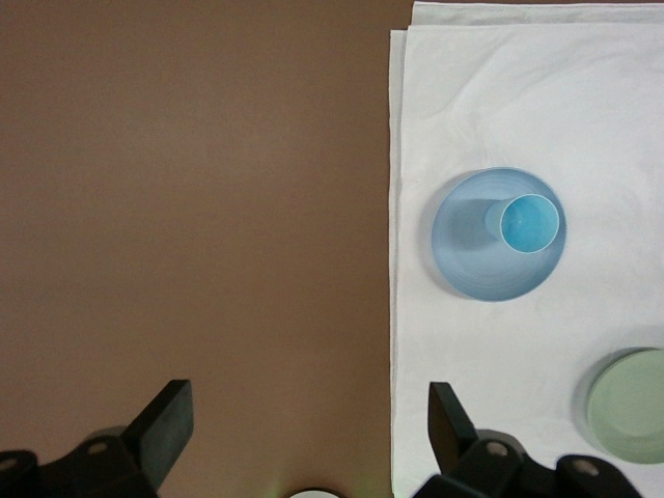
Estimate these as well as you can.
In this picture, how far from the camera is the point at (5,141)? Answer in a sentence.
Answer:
Seen from the camera, the point at (5,141) lies at a depth of 599 millimeters.
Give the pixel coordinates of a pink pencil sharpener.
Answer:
This photo doesn't show any pink pencil sharpener.
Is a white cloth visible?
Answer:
Yep.
